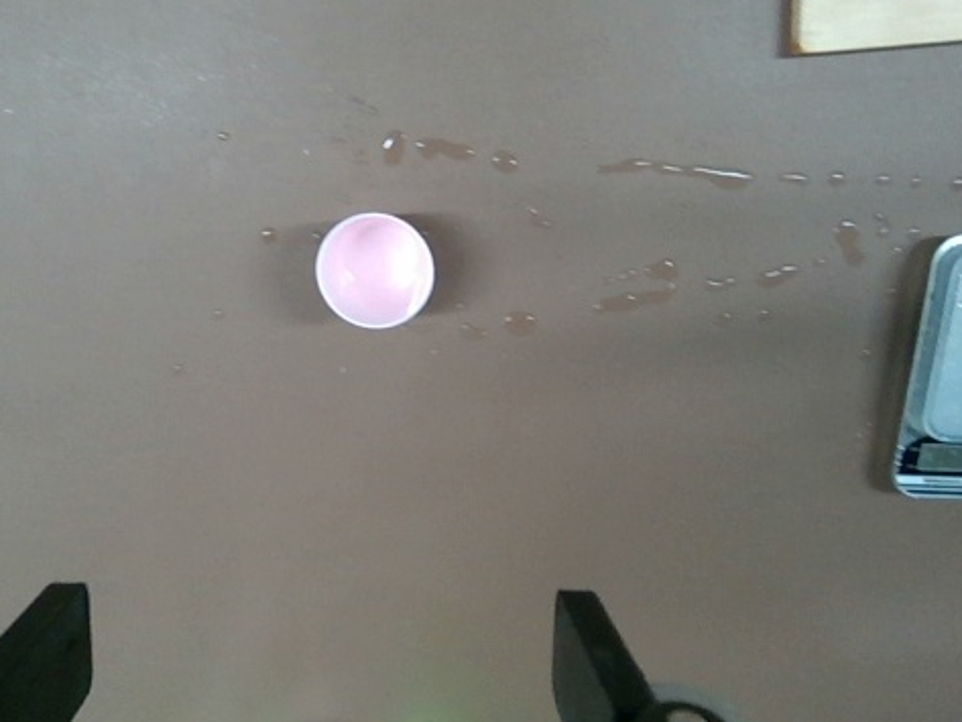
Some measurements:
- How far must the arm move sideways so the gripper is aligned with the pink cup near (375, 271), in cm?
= 1.0 to the right
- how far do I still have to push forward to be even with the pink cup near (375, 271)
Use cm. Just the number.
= 40.0
